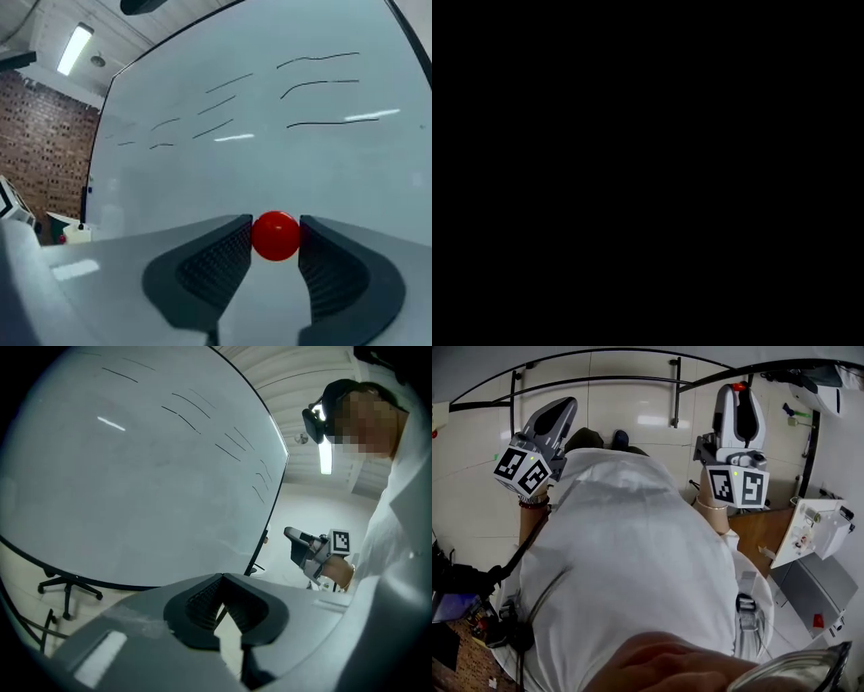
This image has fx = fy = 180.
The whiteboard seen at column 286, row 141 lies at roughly 26.8 cm from the camera.
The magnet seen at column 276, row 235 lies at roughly 10.3 cm from the camera.
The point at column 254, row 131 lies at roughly 30.7 cm from the camera.
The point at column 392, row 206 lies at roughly 16.3 cm from the camera.
